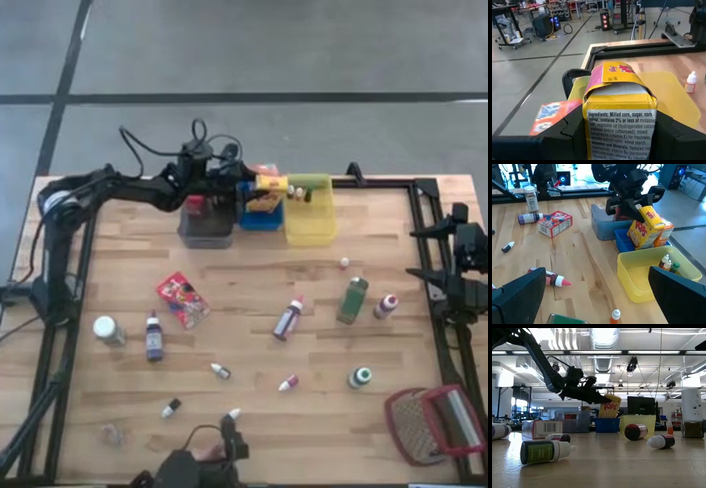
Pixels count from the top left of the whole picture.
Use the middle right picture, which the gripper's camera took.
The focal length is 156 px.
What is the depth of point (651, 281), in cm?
10.4
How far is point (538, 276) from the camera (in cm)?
9.1
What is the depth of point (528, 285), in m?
0.080
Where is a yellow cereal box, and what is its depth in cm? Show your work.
Location: (648, 224)
Endpoints: (635, 246), (655, 211)
Size in pixels = √((655 − 635)² + (246 − 211)²) = 40 px
Real size ≈ 11.5 cm
Distance = focal length × real size / size in pixels = 156 × 11.5 / 40 = 44.9 cm
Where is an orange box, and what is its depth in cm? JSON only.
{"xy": [665, 234], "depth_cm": 43.9}
